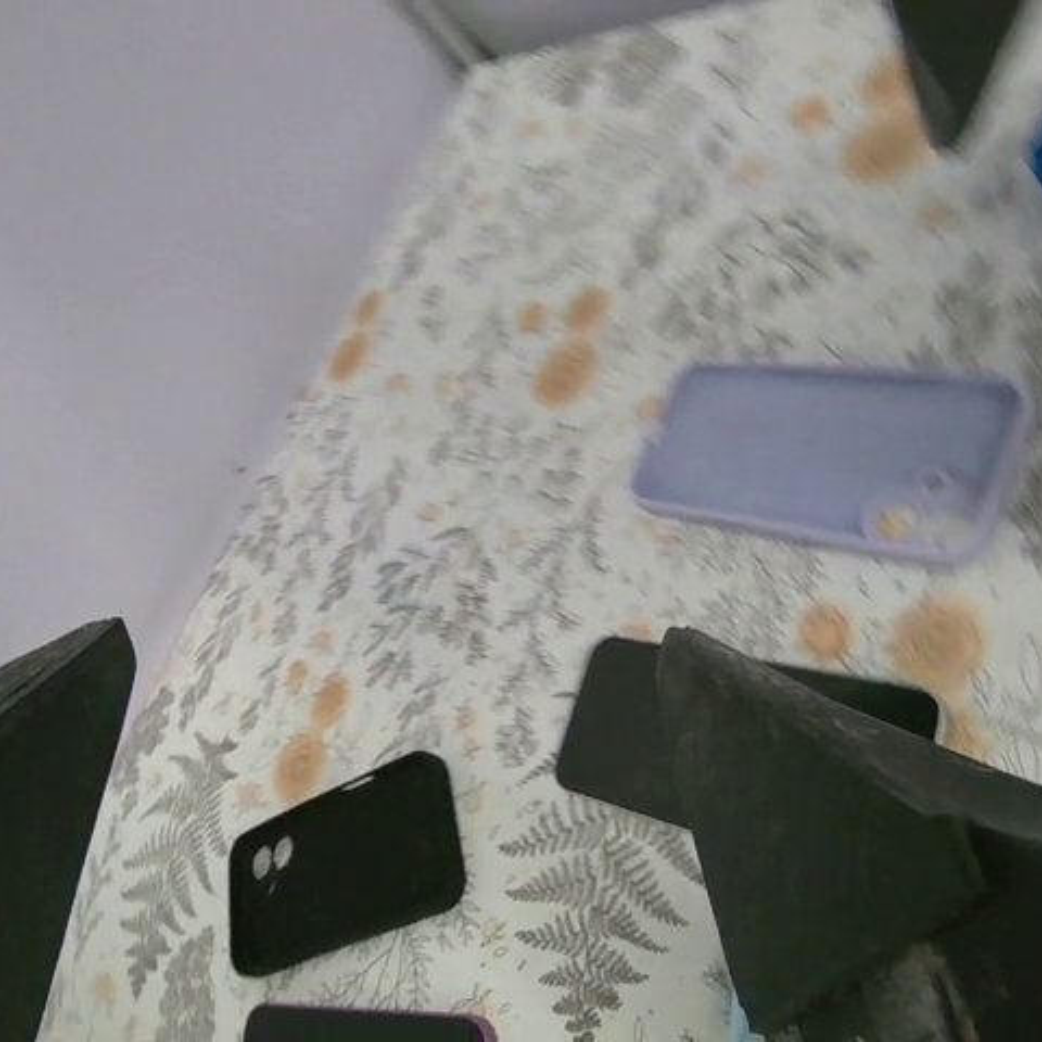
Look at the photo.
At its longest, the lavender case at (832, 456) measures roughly 0.153 m.
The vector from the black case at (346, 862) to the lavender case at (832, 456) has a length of 0.295 m.
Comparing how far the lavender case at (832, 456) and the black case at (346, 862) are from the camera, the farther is the black case.
